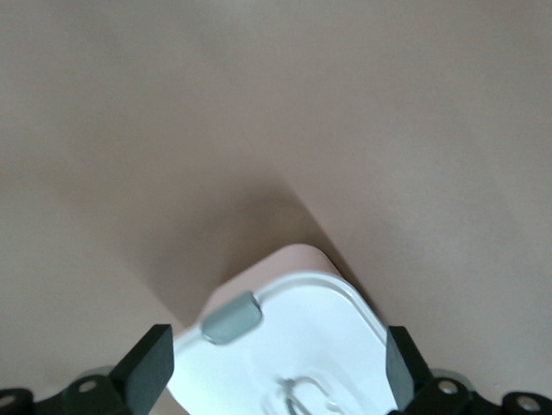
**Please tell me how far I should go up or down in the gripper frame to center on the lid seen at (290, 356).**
down: 0.112 m

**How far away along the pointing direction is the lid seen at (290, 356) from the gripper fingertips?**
roughly 0.208 m

